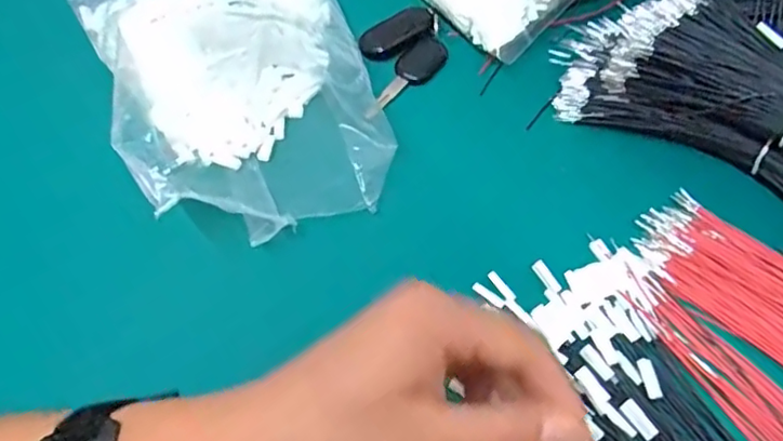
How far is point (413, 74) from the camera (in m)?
0.44
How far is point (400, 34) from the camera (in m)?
0.45
